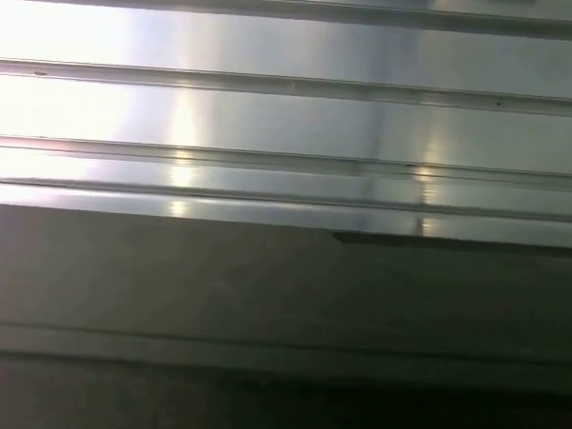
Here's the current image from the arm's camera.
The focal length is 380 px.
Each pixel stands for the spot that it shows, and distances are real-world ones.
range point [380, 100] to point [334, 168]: 0.044m
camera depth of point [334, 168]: 0.211m
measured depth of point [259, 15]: 0.199m
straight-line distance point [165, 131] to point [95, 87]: 0.043m
